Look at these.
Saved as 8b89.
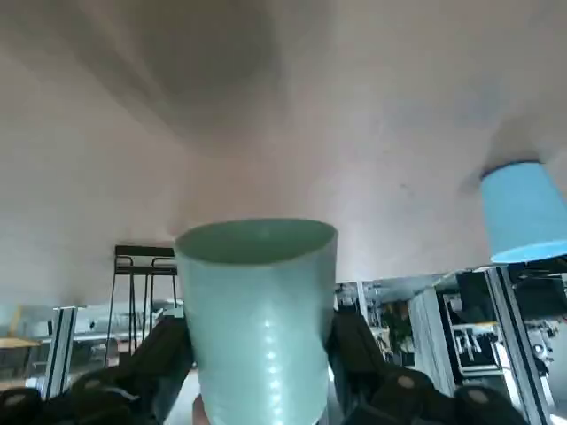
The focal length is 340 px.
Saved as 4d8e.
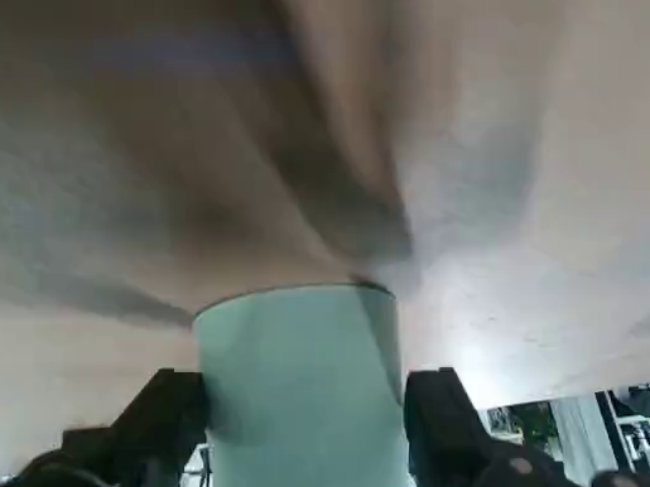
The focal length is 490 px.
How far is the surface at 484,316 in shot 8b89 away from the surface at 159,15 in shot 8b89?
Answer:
210.6 inches or so.
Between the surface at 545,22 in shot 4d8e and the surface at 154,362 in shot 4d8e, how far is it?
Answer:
Around 8.3 inches, point to point.
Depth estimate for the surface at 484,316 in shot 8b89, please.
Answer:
Maybe 178.9 inches.
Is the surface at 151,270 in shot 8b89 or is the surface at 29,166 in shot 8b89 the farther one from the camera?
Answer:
I'd go with the surface at 151,270 in shot 8b89.
